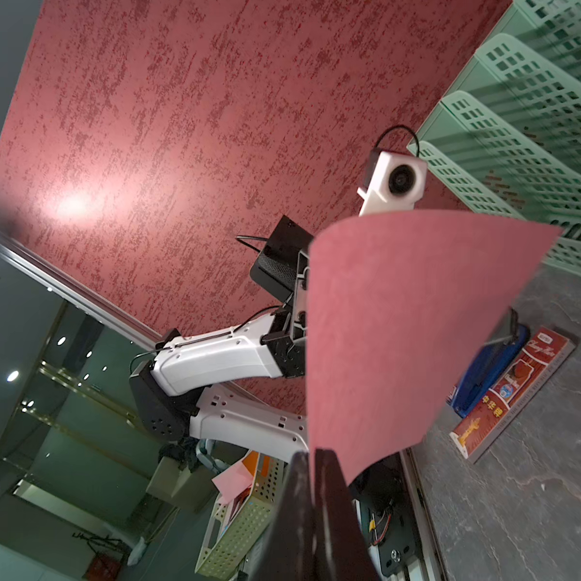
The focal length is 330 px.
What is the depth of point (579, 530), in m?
0.305
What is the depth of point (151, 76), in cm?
62.1
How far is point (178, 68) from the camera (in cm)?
61.4
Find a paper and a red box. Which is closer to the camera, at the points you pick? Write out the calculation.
Paper: at (235, 479), depth: about 82.2 cm
Red box: at (548, 347), depth: about 41.9 cm
Comparison: 41.9 < 82.2
Answer: red box
